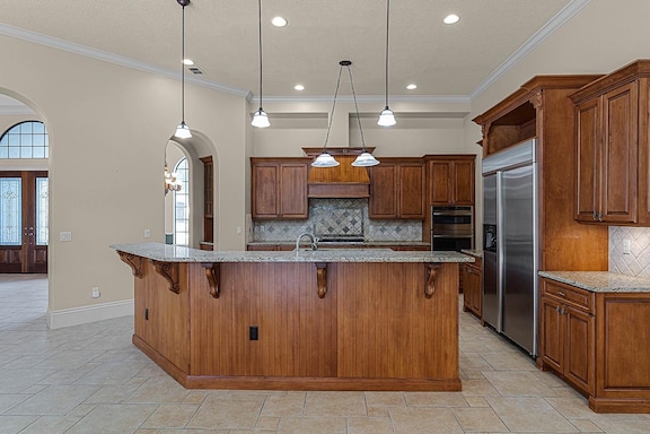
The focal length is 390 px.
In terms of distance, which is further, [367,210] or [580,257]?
[367,210]

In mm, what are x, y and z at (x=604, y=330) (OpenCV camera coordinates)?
(1920, 778, 2601)

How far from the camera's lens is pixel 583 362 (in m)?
2.75

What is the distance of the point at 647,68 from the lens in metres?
2.51

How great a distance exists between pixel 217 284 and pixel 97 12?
317cm

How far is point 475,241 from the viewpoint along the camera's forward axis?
654 cm

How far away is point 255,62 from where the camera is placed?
523 cm

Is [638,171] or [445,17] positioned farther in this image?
[445,17]

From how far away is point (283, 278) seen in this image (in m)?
3.10

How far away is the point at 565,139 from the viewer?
10.8 ft

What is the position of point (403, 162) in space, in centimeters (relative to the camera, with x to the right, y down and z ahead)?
(139, -97, 677)

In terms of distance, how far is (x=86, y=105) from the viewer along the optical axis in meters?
4.94

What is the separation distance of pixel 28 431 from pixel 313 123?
5.80 metres

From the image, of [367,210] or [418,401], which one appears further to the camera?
[367,210]

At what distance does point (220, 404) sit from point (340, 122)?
509 centimetres

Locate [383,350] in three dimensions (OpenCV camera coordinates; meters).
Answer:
(0.46, 1.05, 3.03)

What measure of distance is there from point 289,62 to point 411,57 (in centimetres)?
162

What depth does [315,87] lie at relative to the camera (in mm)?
6234

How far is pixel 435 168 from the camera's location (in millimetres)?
6560

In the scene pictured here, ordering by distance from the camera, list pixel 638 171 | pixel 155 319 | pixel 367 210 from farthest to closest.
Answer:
pixel 367 210, pixel 155 319, pixel 638 171

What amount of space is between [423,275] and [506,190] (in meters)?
1.62

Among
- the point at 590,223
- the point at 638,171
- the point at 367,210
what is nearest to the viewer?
the point at 638,171

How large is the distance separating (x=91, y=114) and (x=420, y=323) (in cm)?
470
